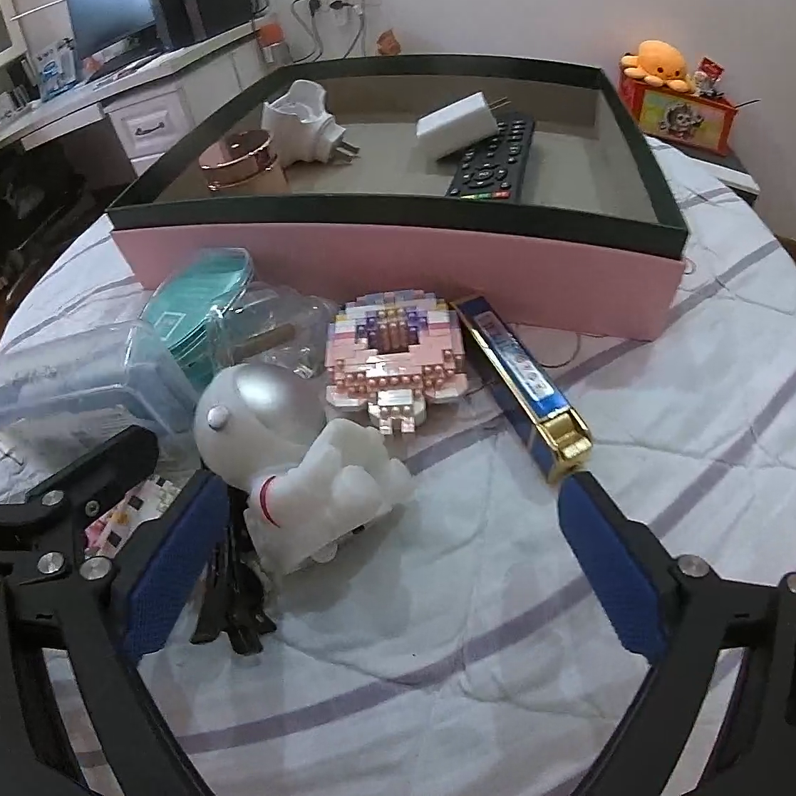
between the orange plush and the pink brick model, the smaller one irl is the pink brick model.
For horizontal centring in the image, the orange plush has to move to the left.
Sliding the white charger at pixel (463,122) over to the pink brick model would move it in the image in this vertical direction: down.
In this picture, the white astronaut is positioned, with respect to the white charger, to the left.
